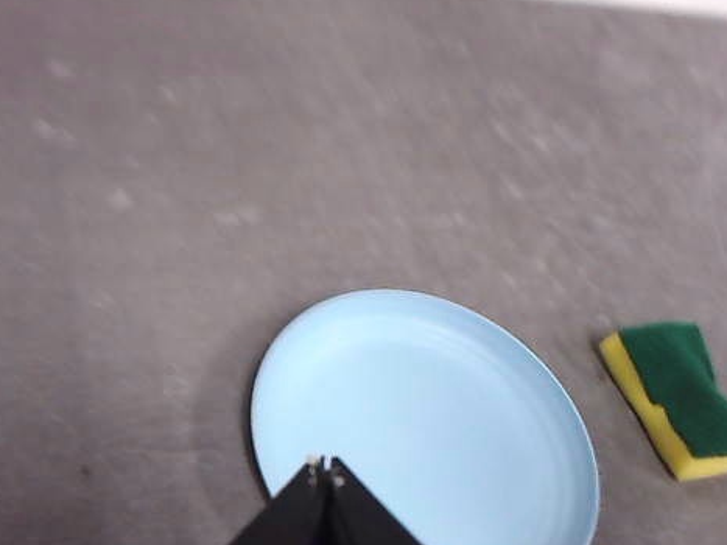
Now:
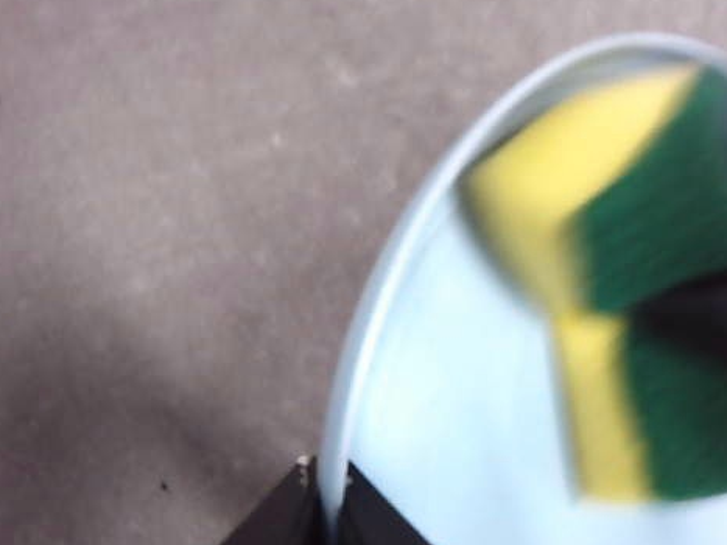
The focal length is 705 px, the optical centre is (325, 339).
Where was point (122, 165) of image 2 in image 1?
[346, 205]
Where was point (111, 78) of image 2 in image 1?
[345, 149]
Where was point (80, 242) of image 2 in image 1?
[311, 245]
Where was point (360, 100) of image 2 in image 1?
[523, 204]
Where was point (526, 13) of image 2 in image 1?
[660, 177]
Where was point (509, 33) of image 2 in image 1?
[645, 187]
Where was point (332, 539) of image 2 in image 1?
on the gripper
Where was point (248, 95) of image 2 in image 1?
[441, 182]
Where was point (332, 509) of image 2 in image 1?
on the gripper
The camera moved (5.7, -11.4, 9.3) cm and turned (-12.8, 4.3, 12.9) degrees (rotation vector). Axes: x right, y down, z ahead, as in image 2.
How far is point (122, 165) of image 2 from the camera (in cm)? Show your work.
Same point in image 1: (346, 205)
Lens distortion: small
Without the rotation = (346, 205) rotated by (12.8, -4.3, -12.9) degrees = (242, 37)
Disparity in y = 37 − 165 = -128 px
Pixels from centre = 37 − 339 = -302 px
Depth = (focal length × move down − pixels from centre × move ahead) / disparity = (705 × (-11.4) − (-302) × 9.3) / (-128) = (-8037 − (-2808.6)) / (-128) = -5228.4 / (-128) = 40.8 cm
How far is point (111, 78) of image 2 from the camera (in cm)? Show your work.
Same point in image 1: (345, 149)
Lens distortion: small
Without the rotation = (345, 149) rotated by (12.8, -4.3, -12.9) degrees = (226, -27)
Disparity in x = 226 − 111 = 115 px
Pixels from centre = 226 − 325 = -99 px
Depth = (focal length × move right − pixels from centre × move ahead) / disparity = (705 × 5.7 − (-99) × 9.3) / 115 = (4018.5 − (-920.7)) / 115 = 4939.2 / 115 = 42.9 cm
